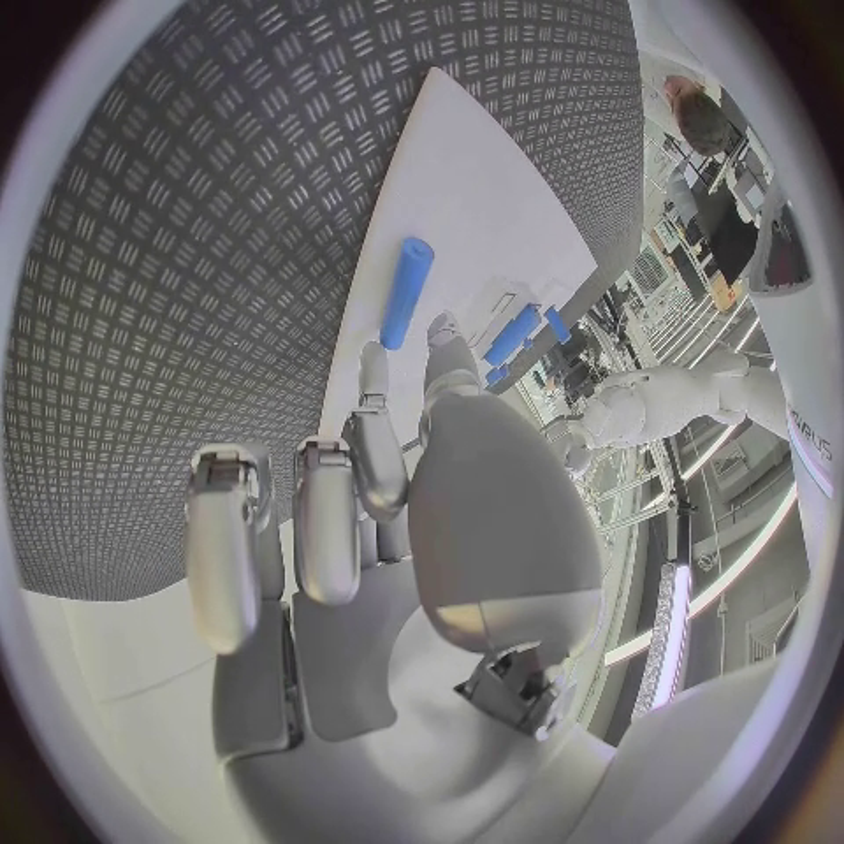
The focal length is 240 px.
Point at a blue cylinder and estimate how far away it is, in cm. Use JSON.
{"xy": [528, 317], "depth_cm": 18.4}
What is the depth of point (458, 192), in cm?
8.9
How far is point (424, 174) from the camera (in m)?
0.07
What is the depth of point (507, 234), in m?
0.13
